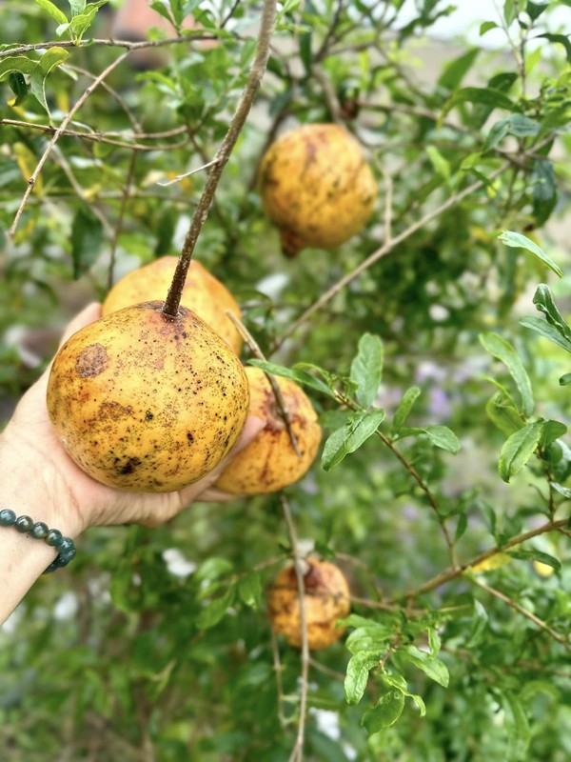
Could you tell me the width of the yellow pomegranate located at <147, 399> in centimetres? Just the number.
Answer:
8.8
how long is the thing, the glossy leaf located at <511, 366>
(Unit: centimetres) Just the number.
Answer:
4.5
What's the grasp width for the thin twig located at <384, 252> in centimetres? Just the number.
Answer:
0.6
